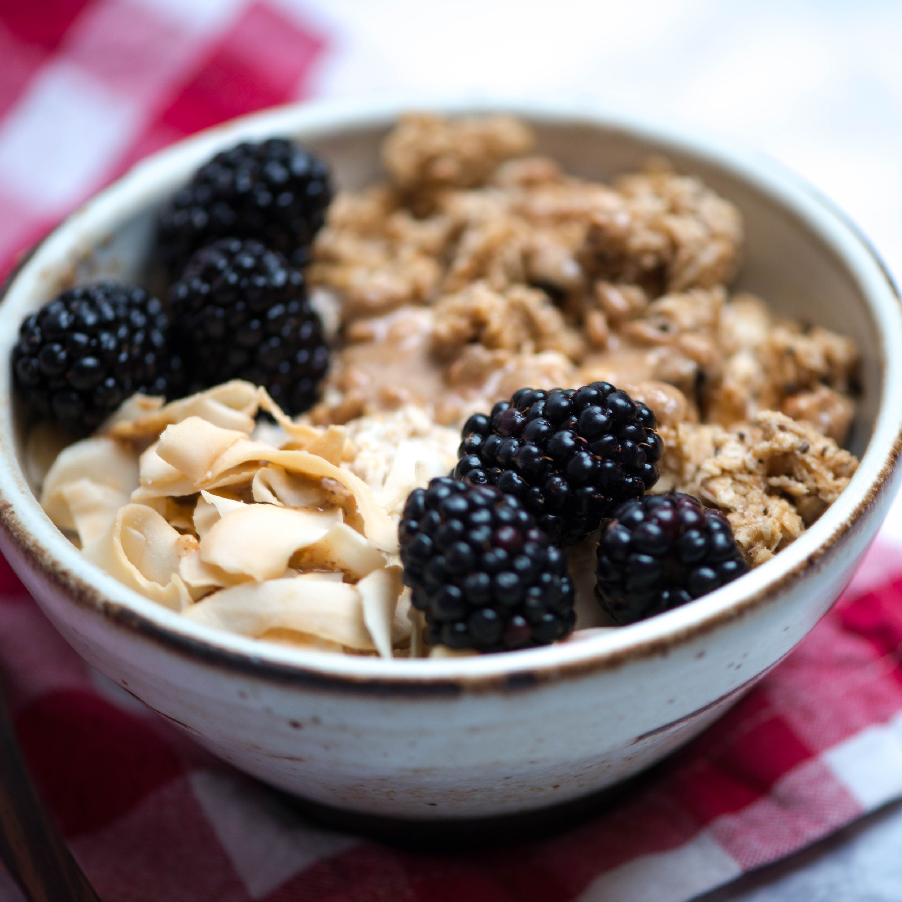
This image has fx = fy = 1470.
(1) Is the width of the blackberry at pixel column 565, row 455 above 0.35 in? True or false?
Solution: True
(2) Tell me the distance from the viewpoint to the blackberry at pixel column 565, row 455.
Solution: Looks like 0.19 m.
